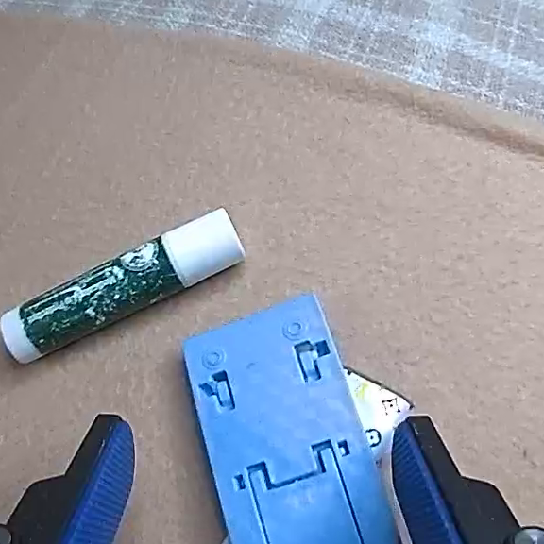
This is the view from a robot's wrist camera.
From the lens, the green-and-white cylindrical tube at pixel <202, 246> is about 0.15 metres away.
